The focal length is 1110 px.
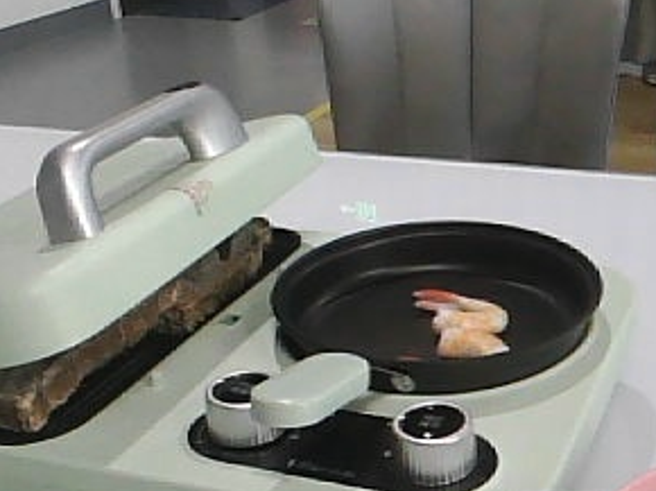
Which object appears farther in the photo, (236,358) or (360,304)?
(360,304)

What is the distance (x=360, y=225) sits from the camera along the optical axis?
0.845 meters

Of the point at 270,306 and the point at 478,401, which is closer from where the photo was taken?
the point at 478,401

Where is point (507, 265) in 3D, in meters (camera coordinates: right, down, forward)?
(0.098, 0.011, 0.600)

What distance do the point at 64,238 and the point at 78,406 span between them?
0.244 feet

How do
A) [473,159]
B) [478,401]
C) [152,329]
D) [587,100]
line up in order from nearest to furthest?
[478,401] < [152,329] < [587,100] < [473,159]

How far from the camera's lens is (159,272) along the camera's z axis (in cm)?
50.0

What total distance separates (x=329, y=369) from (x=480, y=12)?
4.754 ft

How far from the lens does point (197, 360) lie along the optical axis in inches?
21.07

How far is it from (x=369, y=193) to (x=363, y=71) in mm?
906

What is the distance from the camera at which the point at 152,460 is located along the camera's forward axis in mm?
460

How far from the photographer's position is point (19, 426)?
48.3cm

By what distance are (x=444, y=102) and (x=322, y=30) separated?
237 mm

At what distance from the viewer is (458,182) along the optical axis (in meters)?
0.918

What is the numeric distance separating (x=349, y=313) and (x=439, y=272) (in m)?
0.066

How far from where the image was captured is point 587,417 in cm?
46.9

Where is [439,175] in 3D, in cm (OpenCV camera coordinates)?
(9.4, -5.9, 93.8)

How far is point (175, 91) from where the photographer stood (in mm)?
562

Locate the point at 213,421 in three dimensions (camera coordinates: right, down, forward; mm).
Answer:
(-46, 72, 462)

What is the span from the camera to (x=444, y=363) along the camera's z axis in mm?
477

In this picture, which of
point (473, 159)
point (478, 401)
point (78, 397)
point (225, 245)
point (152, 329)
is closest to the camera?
point (478, 401)

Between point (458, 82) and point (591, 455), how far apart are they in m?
1.361

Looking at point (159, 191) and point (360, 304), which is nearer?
point (159, 191)
